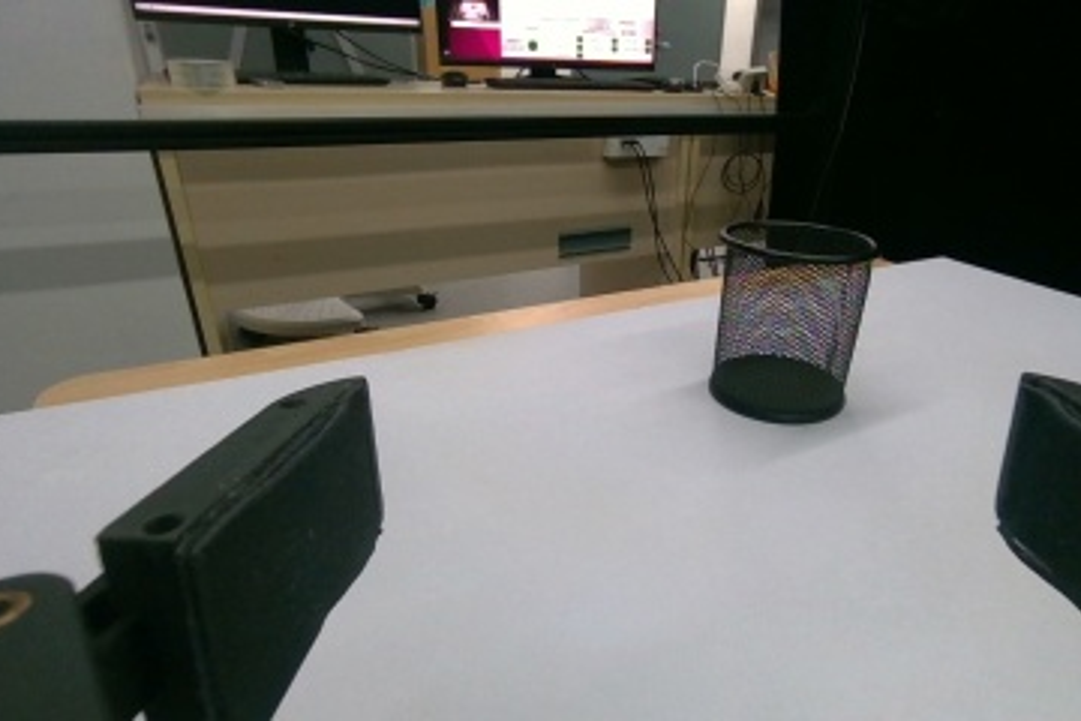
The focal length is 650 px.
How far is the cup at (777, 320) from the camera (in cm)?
35.8
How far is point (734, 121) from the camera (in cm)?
139.6
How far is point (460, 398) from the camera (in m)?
0.391
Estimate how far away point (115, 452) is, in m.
0.325
